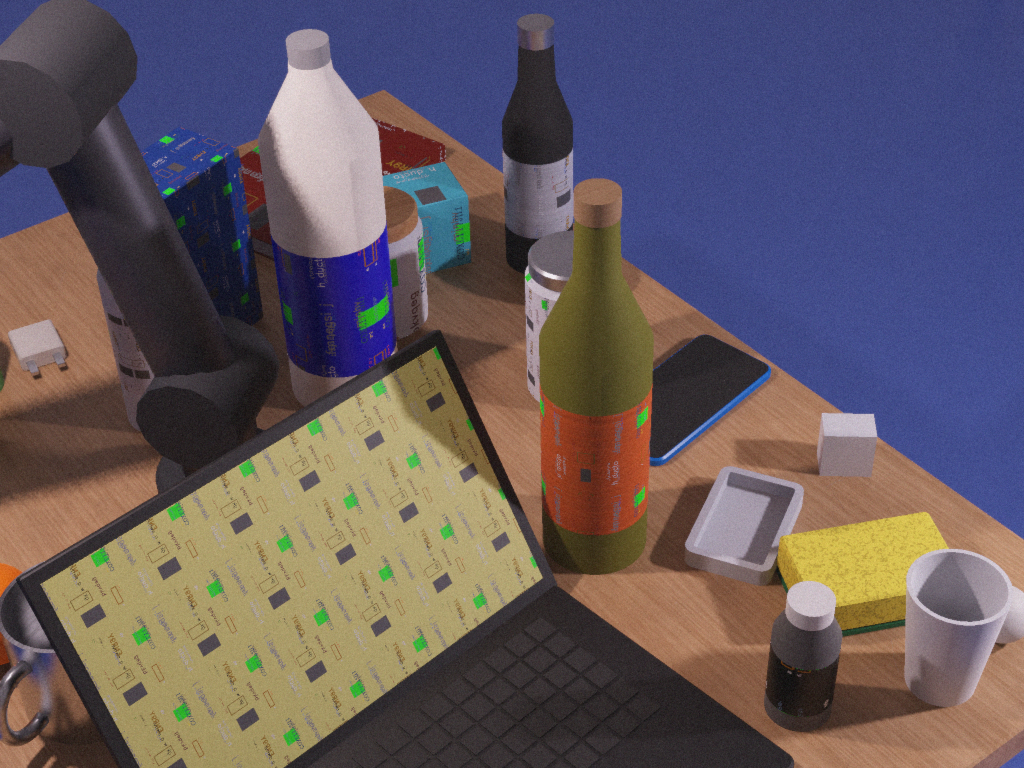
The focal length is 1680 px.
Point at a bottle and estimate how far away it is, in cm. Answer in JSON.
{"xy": [536, 146], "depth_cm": 139.5}
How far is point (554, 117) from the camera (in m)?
1.390
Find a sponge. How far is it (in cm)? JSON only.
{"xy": [861, 566], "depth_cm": 115.5}
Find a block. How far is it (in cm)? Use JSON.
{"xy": [846, 444], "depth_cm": 125.4}
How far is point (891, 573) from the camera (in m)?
1.149
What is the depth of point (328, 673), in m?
1.075
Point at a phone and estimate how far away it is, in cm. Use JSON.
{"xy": [698, 392], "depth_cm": 134.1}
